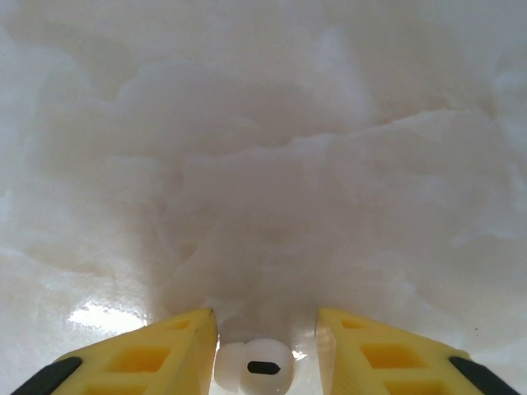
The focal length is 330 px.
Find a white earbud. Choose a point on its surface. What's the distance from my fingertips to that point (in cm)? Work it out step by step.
Where the fingertips would meet: pixel (265, 323), depth ~ 9.3 cm
White earbud: pixel (254, 366), depth ~ 8.2 cm
Ahead = object depth - fingertip depth = 8.2 - 9.3 = -1.1 cm
Right of the fingertips ~ -0.3 cm
Down from the fingertips ~ 0.7 cm
Straight-line distance = sqrt(ahead**2 + right**2 + down**2) = sqrt((-1.1)**2 + (-0.3)**2 + 0.7**2) = 1.3 cm
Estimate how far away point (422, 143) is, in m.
0.08
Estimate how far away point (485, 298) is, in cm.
9.5
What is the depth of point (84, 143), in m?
0.08
